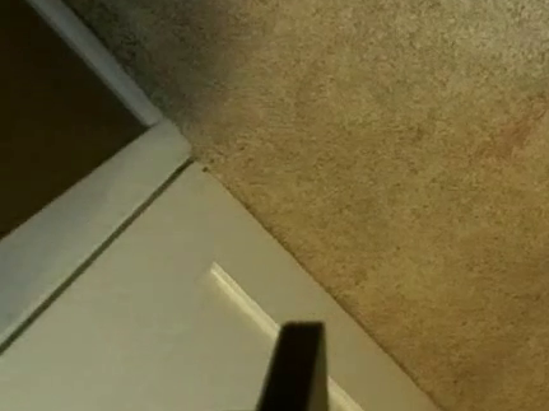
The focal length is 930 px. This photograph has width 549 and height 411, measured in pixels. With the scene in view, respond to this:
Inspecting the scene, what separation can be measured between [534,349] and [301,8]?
1.769 feet

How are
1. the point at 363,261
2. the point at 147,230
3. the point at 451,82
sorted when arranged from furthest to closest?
1. the point at 363,261
2. the point at 451,82
3. the point at 147,230

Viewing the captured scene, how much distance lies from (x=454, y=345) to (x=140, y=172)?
1.567 ft

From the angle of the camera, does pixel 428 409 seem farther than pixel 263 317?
Yes

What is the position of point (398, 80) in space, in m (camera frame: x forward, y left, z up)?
(1.139, -0.152, 0.152)

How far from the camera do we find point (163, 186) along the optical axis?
111.1 cm

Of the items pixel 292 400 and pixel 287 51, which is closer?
pixel 292 400

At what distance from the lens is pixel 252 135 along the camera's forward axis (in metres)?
1.199

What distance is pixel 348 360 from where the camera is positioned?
1.165 metres

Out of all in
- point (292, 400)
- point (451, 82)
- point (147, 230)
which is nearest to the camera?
point (292, 400)

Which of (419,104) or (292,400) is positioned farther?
(419,104)

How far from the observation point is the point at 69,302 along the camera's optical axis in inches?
32.78

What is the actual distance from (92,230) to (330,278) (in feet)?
1.328

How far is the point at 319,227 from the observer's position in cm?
122.2

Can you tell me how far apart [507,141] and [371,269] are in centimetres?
24.7

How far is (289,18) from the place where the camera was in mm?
1140

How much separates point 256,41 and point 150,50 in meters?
0.132

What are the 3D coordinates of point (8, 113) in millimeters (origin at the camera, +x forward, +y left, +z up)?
(962, 255, 88)

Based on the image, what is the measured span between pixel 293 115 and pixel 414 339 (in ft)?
1.127

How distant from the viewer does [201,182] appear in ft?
3.890

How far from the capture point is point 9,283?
2.586 feet

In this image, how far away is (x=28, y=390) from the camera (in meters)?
0.726

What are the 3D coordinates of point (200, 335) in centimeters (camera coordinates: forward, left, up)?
(95.1, 7.2, -13.1)
